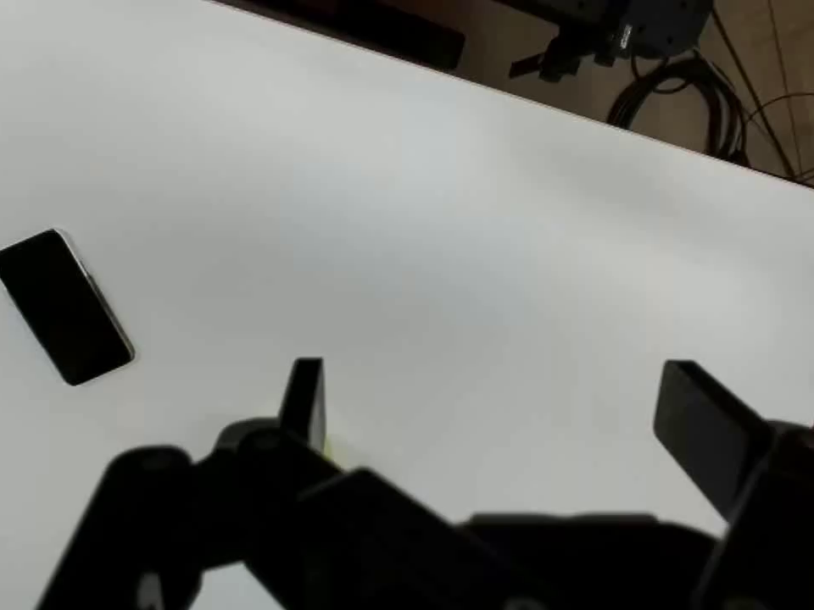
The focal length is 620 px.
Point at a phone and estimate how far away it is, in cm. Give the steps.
Position in the image: (48, 282)
Edges: (23, 241), (103, 374)
Apparent size = √((103 − 23)² + (374 − 241)²) = 155 px
Real size ≈ 14.6 cm
Distance = focal length × real size / apparent size = 620 × 14.6 / 155 = 58.4 cm
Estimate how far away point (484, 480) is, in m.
0.72
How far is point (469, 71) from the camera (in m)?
1.33
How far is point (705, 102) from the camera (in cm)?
141.5
